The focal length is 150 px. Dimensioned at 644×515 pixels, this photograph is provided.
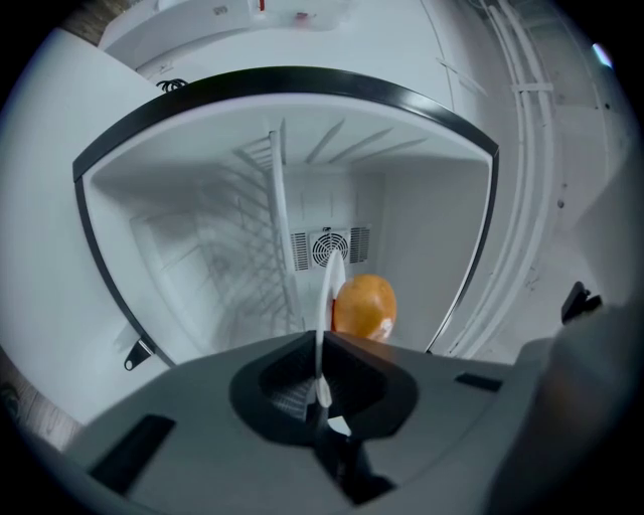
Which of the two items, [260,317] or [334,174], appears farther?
[260,317]

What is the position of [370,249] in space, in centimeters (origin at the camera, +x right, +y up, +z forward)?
(11.9, 1.9, 36.1)

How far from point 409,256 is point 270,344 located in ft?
0.947

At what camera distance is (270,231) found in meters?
0.293

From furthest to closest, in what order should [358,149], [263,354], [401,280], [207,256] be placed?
[401,280] > [207,256] > [358,149] > [263,354]

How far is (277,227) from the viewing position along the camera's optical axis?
0.958ft

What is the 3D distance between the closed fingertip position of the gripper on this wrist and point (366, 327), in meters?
0.032

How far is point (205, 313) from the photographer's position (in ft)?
0.736

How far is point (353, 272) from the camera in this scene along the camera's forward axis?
37.8 cm

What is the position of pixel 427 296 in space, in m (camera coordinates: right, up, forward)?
(0.191, -0.070, 0.240)

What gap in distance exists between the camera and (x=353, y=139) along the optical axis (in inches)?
4.75

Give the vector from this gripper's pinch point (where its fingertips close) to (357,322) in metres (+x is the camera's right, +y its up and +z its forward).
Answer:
(0.022, -0.002, 0.012)

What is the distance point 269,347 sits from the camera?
0.076m

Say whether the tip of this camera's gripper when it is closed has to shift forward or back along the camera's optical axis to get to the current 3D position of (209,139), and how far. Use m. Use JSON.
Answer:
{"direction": "back", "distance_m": 0.029}

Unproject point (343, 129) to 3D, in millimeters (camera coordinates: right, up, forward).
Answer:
(17, 102, 98)

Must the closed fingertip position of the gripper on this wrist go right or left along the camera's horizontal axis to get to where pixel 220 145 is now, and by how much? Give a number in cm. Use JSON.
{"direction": "left", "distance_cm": 9.4}

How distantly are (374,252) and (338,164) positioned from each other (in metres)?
0.223

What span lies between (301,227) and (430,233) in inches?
9.37

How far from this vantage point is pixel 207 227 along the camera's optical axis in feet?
0.819

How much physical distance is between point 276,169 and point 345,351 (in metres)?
0.136

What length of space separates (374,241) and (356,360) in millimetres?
318

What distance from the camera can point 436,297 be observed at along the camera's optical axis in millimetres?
220

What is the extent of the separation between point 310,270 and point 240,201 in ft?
0.673

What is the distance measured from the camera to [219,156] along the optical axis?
0.123 m

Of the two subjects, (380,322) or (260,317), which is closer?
(380,322)

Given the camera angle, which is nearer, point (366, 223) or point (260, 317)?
point (366, 223)

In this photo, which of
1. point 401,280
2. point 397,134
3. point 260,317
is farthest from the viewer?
point 260,317
